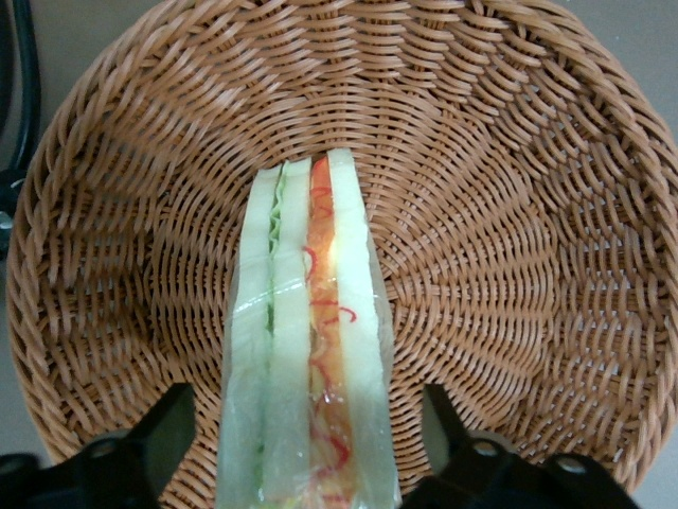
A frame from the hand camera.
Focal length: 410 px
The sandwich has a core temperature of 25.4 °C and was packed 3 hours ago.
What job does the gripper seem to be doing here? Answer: Picking up or placing a sandwich
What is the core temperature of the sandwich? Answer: 25.4 °C
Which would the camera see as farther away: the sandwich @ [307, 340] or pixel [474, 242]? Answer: pixel [474, 242]
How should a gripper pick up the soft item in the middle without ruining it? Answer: Grip it gently from both sides with light pressure so the soft bread isn't squashed.
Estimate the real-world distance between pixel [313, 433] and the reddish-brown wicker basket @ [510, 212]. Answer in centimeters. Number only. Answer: 15.0
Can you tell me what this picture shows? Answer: A wrapped sandwich with white bread and green and orange-red fillings lies in a round woven basket, with two black gripper fingers at the bottom edge.
